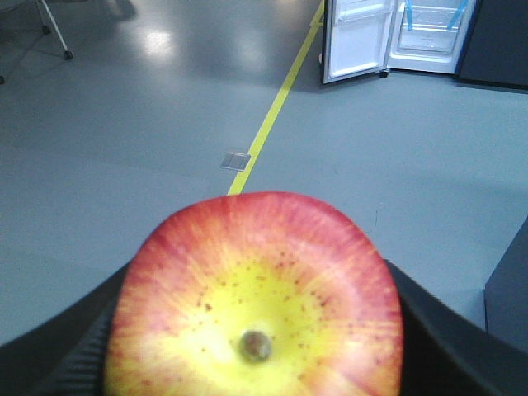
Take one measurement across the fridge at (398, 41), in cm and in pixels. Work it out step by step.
Actual size: about 75.5 cm
Opposite edges: (322, 41), (463, 41)
Size in the image = 463 - 322 = 141 px
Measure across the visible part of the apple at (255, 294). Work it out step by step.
Actual size: about 6.0 cm
Opposite edges: (120, 294), (397, 294)
Size in the image = 397 - 120 = 277 px
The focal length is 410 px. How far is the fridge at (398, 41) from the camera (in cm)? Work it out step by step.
Depth = focal length * actual size / size in the image = 410 * 75.5 / 141 = 219.5 cm
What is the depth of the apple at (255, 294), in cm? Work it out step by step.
Depth = focal length * actual size / size in the image = 410 * 6.0 / 277 = 8.9 cm
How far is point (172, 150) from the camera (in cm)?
198.9
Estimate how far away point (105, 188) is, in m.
1.83
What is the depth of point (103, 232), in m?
1.65
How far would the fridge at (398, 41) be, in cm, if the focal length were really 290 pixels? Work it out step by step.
Depth = focal length * actual size / size in the image = 290 * 75.5 / 141 = 155.3 cm
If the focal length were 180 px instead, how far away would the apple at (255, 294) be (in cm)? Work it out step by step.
Depth = focal length * actual size / size in the image = 180 * 6.0 / 277 = 3.9 cm
